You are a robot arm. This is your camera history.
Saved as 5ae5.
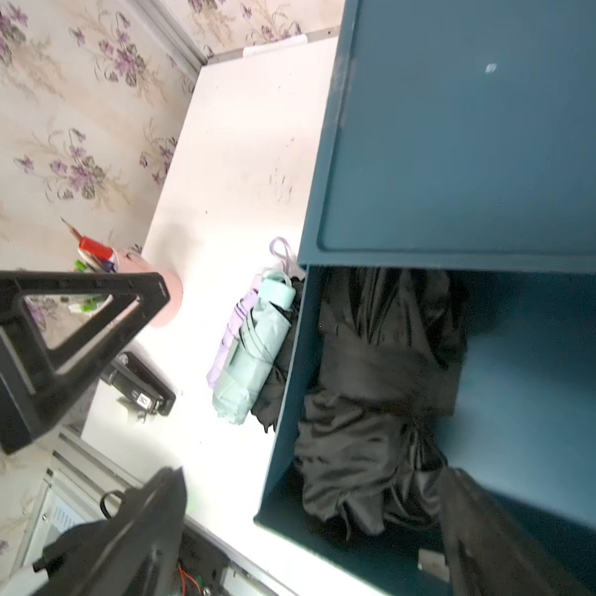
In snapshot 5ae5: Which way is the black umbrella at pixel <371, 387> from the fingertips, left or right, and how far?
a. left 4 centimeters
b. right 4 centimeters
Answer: b
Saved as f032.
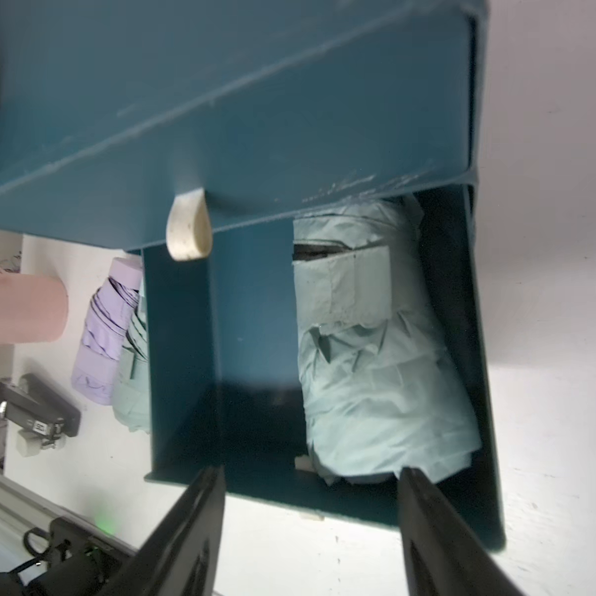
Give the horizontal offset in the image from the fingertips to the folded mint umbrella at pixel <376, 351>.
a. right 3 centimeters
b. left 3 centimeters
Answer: a
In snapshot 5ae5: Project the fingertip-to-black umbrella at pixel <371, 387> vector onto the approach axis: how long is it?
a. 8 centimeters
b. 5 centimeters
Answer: a
